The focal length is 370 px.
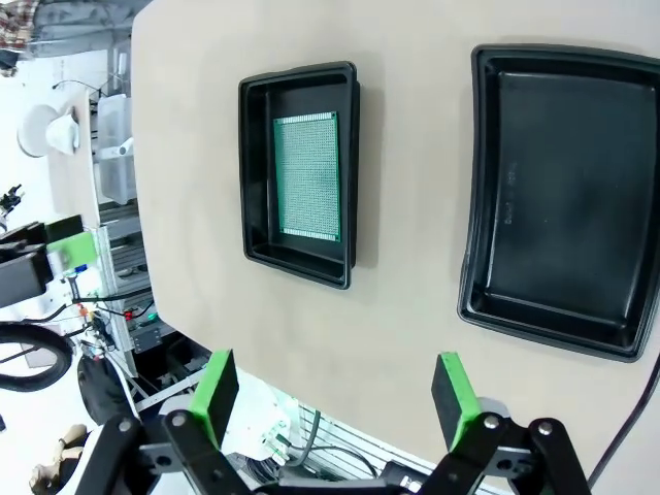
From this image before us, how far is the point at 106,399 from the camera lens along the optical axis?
1.406 metres

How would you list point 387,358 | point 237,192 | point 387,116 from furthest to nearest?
point 237,192 → point 387,358 → point 387,116

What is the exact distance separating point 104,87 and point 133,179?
1.811m

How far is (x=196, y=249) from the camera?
1.696 ft

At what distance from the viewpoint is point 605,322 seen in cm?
20.6

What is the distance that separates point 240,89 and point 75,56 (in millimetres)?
3201

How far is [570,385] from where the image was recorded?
0.772 ft

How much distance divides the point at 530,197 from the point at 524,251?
0.127 feet

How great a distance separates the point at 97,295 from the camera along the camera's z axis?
142.1cm

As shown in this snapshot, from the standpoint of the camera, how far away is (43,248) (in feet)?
0.663

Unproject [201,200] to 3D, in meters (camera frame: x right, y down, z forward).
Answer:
(-0.174, -0.077, 0.478)

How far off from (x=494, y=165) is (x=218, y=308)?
42.2 centimetres

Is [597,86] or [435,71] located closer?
[597,86]

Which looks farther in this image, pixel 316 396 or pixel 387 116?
pixel 316 396

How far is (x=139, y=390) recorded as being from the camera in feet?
5.713

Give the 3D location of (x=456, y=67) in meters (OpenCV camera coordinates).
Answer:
(0.093, -0.140, 0.236)

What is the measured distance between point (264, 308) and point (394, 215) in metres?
0.221

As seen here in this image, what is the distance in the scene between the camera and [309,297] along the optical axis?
15.40 inches

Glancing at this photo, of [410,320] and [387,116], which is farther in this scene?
[410,320]

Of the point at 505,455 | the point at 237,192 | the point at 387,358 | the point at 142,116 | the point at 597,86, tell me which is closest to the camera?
the point at 505,455

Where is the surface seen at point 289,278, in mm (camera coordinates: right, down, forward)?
(-45, 24, 404)

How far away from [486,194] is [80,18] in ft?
7.783

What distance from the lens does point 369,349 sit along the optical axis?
358mm
